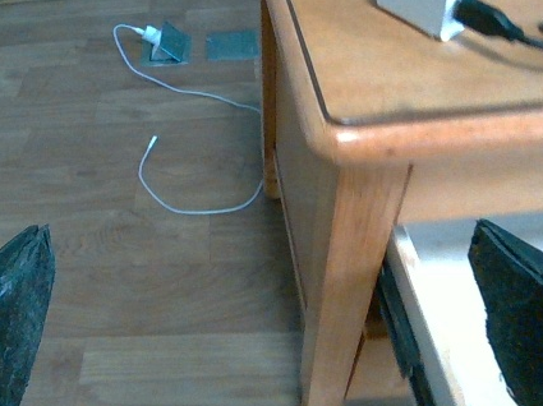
How far is the drawer at (446,379) laterally from where the fingertips are in cm? A rough figure will do.
=> Right by 12 centimeters.
Is the drawer at (446,379) still farther away than 20 centimeters along the line the tool tip is pointing?
=> No.
